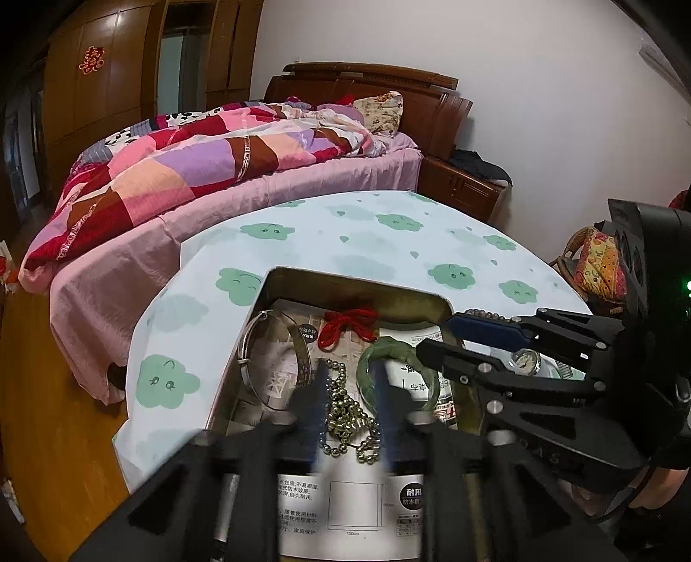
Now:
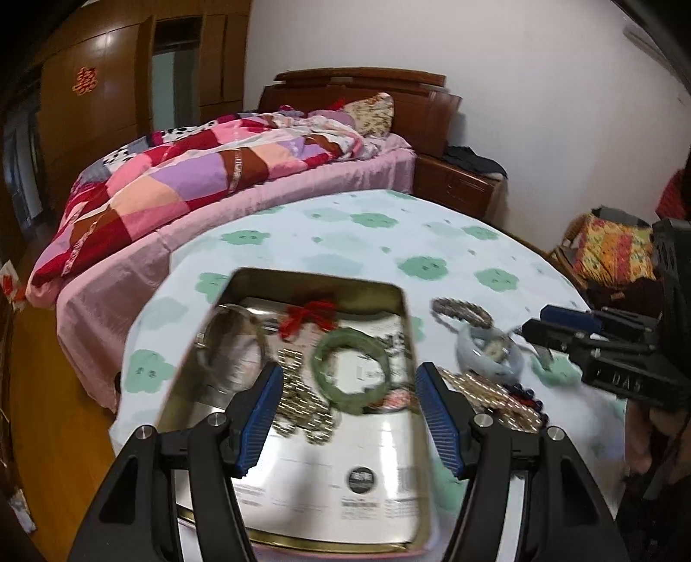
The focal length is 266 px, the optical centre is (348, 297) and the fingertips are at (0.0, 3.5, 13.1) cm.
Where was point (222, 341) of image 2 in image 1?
[253, 349]
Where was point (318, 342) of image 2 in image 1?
[362, 352]
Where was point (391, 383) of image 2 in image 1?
[439, 397]
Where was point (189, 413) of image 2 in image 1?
[226, 430]
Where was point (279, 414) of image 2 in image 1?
[327, 432]
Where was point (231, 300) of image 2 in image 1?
[266, 303]
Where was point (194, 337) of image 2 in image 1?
[232, 349]
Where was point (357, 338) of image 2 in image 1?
[402, 349]
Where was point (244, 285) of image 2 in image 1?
[278, 287]
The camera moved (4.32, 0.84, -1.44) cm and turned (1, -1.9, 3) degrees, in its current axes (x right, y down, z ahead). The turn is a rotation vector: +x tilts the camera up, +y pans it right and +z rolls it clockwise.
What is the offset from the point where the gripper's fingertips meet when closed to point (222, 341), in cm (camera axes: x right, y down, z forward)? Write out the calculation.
Match in image 1: (253, 349)
Lens distortion: too large to triangulate
Depth ≈ 20.6 cm
Right of the camera ≈ -10.7 cm
Down from the camera ≈ 3.7 cm
Offset = (right, down, depth) - fingertips = (-10.7, 3.7, 20.6) - (0.0, 3.5, 13.1) = (-10.7, 0.2, 7.5) cm
If I closed now, would that point be between the fingertips? no
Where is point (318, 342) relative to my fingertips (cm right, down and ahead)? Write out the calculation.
Match in image 1: (362, 352)
Lens distortion: small
With the camera's turn undone = (362, 352) rotated by (-1, 1.9, -3) degrees = (374, 356)
Disparity in x = 374 - 318 = 56 px
Pixels from centre = 374 - 348 = 26 px
Depth = (focal length * move right - pixels from centre * move ahead) / disparity = (266 * 4.32 - 26 * (-1.44)) / 56 = (1149.12 - (-37.44)) / 56 = 1186.56 / 56 = 21.2 cm
Right of the camera = (x - centre x) * depth / focal length = (318 - 348) * 21.2 / 266 = -2.4 cm
Down from the camera = (y - centre y) * depth / focal length = (342 - 297) * 21.2 / 266 = 3.6 cm
Offset = (right, down, depth) - fingertips = (-2.4, 3.6, 21.2) - (0.0, 3.5, 13.1) = (-2.4, 0.1, 8.1) cm
If I closed now, would that point be between the fingertips? no
